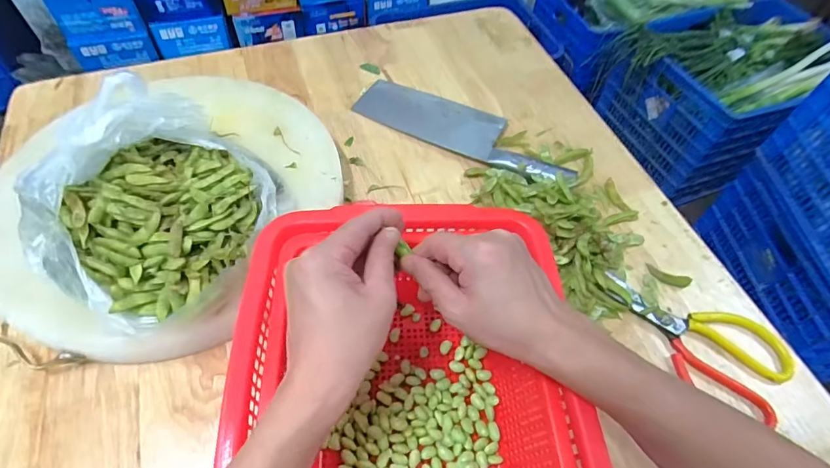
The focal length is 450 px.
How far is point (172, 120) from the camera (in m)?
0.38
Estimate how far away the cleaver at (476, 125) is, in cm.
60.6
